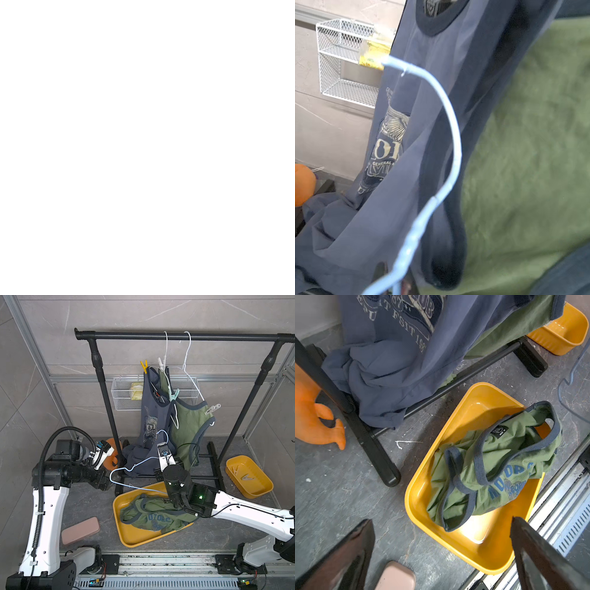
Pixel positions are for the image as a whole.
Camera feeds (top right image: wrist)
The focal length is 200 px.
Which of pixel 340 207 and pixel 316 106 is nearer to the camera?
pixel 340 207

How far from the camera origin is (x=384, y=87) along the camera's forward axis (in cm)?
33.2

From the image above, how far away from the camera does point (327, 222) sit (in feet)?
1.131

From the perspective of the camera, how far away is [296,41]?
45.8cm

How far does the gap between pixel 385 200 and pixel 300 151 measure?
0.612m

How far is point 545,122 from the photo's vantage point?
0.567 ft

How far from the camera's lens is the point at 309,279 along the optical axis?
0.318m

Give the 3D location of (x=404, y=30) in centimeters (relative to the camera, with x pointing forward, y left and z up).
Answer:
(30.4, 6.1, 16.5)

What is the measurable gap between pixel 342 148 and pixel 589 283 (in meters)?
0.614

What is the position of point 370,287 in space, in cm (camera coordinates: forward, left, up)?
(6.8, 2.7, -4.9)

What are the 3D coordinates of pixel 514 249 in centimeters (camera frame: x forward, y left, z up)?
(17.8, -5.7, -7.9)

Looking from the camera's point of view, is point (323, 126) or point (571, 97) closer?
point (571, 97)

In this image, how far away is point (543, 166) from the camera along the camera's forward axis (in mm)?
170

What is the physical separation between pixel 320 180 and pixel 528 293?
58.7 centimetres

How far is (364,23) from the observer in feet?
1.452

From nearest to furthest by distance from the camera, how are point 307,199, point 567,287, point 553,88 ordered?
point 567,287, point 553,88, point 307,199

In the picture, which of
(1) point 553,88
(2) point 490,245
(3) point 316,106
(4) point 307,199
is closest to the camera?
(1) point 553,88

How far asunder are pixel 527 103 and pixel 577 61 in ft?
0.123

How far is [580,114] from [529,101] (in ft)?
0.120

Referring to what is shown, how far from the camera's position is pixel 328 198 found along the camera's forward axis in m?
0.462

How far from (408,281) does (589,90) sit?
0.154m

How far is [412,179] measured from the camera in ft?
0.504

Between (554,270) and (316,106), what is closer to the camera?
(554,270)
